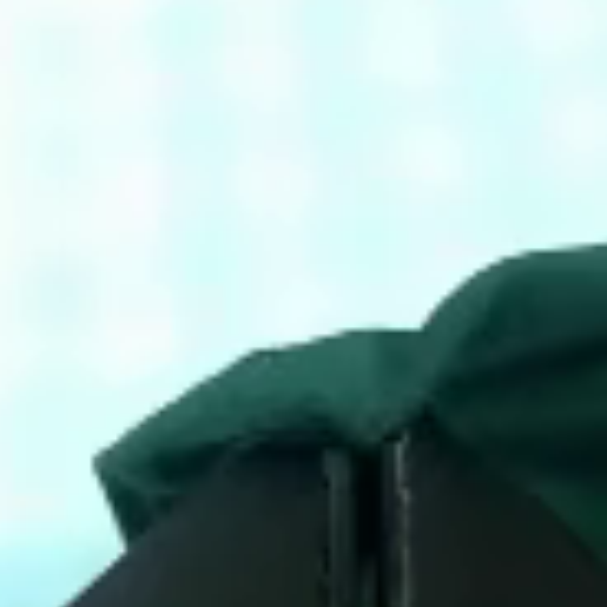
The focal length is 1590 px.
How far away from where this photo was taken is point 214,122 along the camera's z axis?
2.607 ft

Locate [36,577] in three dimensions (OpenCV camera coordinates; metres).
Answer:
(-0.116, 0.119, 0.705)

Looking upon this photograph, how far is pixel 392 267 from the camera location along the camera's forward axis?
0.744m

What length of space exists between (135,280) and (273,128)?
4.09 inches

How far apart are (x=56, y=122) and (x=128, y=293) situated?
10.9 centimetres

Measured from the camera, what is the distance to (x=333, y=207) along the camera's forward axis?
76.3 cm

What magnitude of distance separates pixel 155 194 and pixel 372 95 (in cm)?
11.9

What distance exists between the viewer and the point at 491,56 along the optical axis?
31.19 inches

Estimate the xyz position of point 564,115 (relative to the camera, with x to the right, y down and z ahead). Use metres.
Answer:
(0.127, -0.092, 0.767)

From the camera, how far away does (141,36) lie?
82.4cm

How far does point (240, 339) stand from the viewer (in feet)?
2.424

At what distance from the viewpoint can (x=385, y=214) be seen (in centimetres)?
75.8

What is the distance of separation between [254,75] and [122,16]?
0.083 metres

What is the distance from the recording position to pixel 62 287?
0.763 m

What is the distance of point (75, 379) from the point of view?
74.1 centimetres

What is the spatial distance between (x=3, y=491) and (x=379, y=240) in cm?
20.6

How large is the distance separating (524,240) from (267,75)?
0.162 m

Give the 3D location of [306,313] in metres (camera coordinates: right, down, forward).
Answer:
(0.002, 0.004, 0.740)
